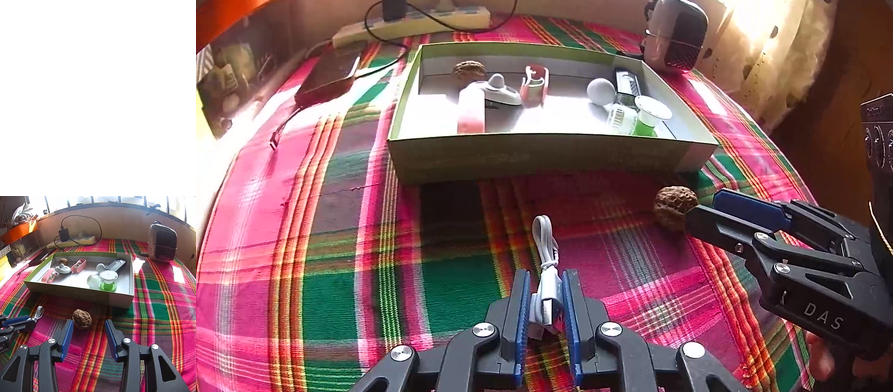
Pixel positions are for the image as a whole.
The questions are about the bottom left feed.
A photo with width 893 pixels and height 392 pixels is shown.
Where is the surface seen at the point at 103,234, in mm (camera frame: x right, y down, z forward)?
(39, -334, 472)

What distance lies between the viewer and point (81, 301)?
17.8cm

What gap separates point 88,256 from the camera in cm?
26.3

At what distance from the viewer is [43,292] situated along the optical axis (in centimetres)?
19.5

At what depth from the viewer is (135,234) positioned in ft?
1.43

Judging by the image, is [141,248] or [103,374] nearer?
[103,374]

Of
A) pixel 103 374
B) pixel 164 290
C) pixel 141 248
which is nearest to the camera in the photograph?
pixel 103 374

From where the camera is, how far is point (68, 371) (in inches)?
3.76

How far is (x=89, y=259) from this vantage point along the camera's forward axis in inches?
10.63

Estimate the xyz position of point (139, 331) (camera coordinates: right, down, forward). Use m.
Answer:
(0.066, 0.058, 0.134)

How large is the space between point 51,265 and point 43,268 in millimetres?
42

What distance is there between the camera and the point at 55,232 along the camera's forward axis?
1.585ft

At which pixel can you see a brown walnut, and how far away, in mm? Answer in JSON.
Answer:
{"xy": [82, 319], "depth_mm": 124}

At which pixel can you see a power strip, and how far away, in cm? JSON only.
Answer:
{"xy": [85, 241], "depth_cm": 40.0}

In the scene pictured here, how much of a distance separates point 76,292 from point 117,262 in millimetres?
129

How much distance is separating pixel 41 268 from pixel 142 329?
0.927 ft

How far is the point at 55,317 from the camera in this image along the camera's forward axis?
6.19 inches

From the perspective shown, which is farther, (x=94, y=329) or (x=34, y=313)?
(x=34, y=313)

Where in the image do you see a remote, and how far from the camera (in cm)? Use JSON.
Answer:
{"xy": [116, 265], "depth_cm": 21.5}

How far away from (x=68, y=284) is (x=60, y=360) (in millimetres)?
177

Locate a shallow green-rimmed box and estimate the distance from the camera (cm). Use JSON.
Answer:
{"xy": [83, 296], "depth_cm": 16.6}

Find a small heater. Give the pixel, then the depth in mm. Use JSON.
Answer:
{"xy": [162, 242], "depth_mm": 228}
